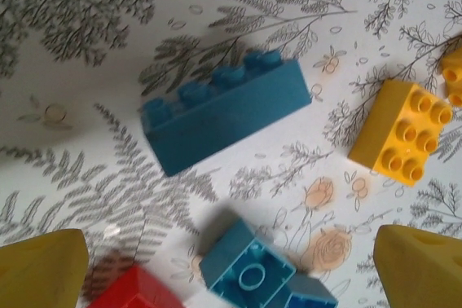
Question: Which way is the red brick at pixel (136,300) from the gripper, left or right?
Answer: Left.

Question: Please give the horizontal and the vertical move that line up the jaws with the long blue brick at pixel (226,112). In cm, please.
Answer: Left: 0.1 centimetres, up: 2.5 centimetres.

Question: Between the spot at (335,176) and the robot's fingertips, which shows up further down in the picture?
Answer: The robot's fingertips.

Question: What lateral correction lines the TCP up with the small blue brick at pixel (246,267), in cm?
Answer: Right: 0.8 centimetres.

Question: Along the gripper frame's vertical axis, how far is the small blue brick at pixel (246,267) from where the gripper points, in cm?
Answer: Down: 5.0 centimetres.

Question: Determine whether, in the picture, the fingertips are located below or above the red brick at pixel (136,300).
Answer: Above.

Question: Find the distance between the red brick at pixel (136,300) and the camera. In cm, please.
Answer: 13.6 centimetres.

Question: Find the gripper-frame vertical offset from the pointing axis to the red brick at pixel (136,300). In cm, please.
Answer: Down: 5.6 centimetres.

